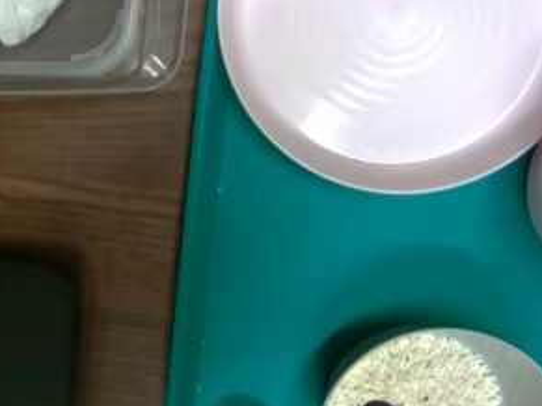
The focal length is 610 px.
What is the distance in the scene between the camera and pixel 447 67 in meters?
0.339

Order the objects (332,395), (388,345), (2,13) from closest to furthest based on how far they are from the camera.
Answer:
(2,13)
(332,395)
(388,345)

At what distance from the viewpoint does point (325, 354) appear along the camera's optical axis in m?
0.350

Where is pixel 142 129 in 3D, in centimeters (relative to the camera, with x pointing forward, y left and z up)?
(33.4, 7.2, 4.1)

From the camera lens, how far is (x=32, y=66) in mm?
320

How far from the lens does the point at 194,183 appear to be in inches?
12.99

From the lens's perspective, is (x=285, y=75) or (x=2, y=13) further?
(x=285, y=75)

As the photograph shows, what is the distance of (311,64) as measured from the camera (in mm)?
332

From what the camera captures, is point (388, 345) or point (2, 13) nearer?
point (2, 13)

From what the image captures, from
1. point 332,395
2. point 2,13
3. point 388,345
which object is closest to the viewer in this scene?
point 2,13

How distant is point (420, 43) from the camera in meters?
0.337

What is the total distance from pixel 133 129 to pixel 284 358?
6.11 inches

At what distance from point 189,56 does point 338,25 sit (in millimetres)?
81

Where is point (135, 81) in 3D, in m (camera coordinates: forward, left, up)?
(0.329, 0.075, 0.068)

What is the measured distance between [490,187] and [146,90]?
0.634 ft

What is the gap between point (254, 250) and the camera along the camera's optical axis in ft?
1.122

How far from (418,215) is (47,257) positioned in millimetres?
209

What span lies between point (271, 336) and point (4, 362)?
157mm

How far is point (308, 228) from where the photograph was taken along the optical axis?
1.127ft

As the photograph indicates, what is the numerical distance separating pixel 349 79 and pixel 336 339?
0.471 ft

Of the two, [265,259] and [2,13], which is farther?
[265,259]

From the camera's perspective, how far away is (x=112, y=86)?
328 millimetres

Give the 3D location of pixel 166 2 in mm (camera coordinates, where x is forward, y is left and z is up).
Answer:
(327, 57, 109)
